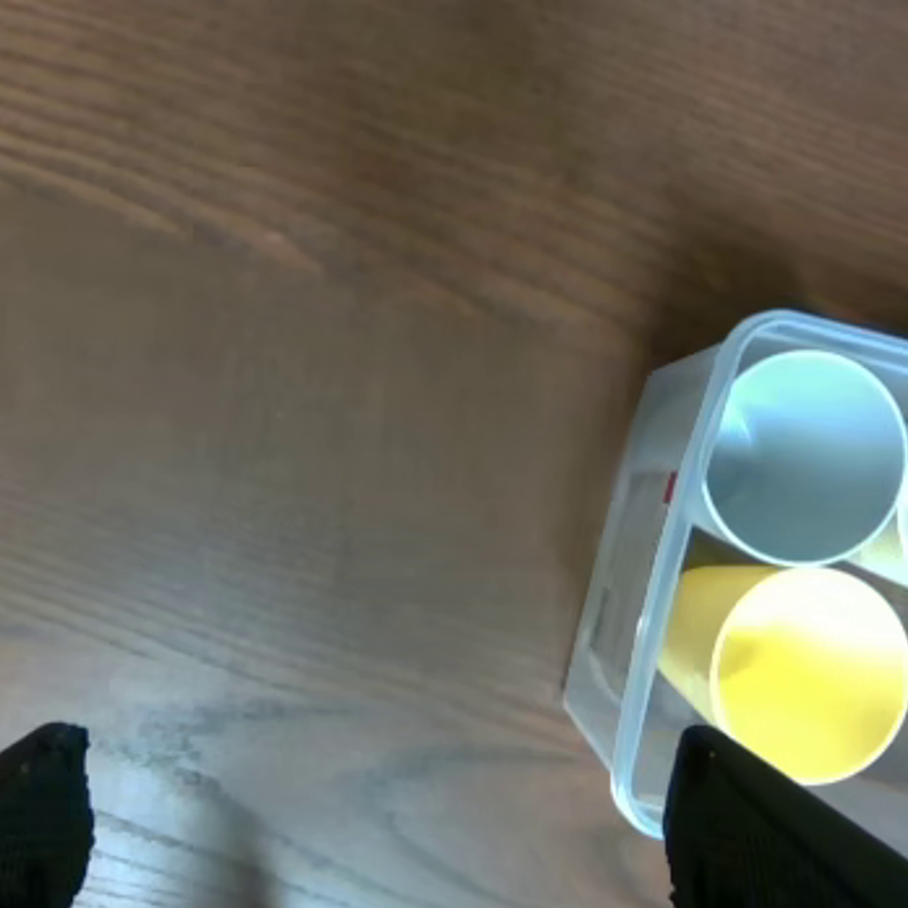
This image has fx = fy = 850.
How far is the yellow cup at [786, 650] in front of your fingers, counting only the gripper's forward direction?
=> 7.6 in
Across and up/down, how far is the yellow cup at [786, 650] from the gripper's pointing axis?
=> Right by 6.4 in, down by 5.3 in
